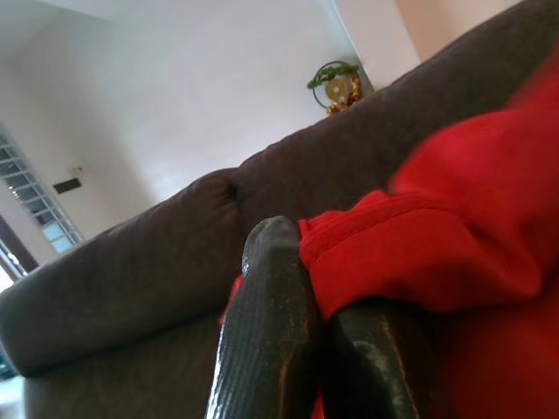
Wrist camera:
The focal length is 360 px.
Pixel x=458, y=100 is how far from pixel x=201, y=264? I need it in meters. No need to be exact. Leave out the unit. 0.45
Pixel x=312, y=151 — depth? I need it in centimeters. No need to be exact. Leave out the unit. 51
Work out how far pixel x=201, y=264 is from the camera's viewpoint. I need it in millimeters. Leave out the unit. 601
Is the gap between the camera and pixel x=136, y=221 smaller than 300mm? no
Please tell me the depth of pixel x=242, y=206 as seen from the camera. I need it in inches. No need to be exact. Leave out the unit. 23
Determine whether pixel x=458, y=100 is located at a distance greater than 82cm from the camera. no
